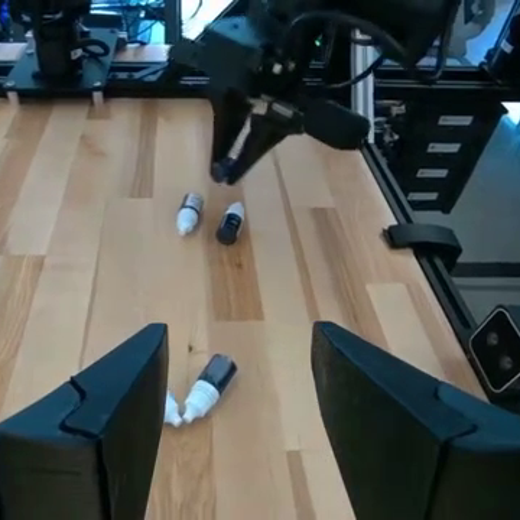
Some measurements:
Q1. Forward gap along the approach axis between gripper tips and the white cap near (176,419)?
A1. That'd be 13.7cm.

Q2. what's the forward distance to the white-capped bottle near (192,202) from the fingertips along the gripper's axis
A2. Around 32.3cm to go.

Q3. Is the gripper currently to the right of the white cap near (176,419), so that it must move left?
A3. Yes.

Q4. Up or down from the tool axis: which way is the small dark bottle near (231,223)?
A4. It's down.

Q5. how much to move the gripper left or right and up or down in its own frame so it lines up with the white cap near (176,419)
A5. Move 2.5cm to the left and 12.9cm down.

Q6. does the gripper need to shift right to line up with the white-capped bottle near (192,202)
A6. No.

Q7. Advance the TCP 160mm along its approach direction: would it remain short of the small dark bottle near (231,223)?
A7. Yes.

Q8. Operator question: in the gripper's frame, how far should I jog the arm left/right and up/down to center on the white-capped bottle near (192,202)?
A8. Move 1.9cm to the left and 3.7cm down.

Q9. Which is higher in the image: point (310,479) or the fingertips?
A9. In the image, the fingertips appear higher than point (310,479).

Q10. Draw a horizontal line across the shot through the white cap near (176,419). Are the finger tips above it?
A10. Yes.

